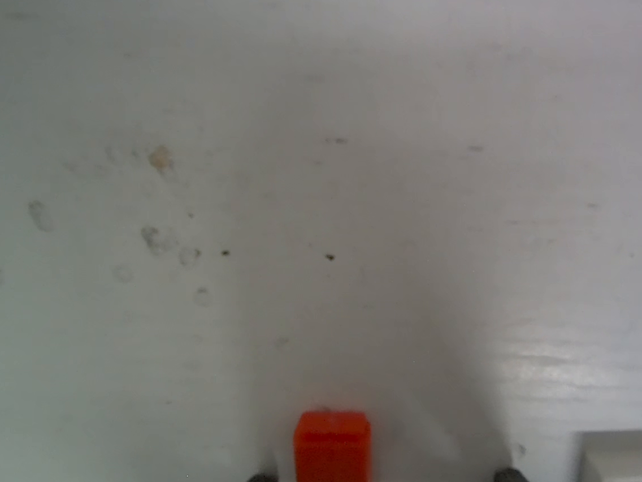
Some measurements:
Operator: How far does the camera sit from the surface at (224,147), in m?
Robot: approximately 0.070 meters
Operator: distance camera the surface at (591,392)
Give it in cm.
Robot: approximately 6.9 centimeters
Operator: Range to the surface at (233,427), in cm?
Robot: approximately 8.6 centimeters
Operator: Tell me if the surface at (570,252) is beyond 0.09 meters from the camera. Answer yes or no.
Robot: no
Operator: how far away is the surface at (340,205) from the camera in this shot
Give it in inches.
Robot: approximately 2.7 inches
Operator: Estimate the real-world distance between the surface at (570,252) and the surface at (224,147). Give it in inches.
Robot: approximately 2.5 inches
